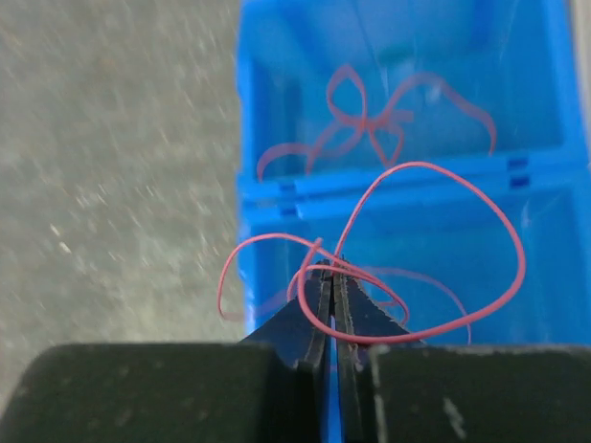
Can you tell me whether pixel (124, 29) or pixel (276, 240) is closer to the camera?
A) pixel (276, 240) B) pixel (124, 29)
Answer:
A
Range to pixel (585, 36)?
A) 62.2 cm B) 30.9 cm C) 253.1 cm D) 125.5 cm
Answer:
B
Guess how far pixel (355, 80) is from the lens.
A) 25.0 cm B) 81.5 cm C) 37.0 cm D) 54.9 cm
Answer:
C
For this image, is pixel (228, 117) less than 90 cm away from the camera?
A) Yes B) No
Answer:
A
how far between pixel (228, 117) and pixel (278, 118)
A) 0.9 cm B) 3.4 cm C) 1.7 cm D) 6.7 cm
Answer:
D
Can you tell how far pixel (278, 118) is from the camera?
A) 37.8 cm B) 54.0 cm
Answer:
A
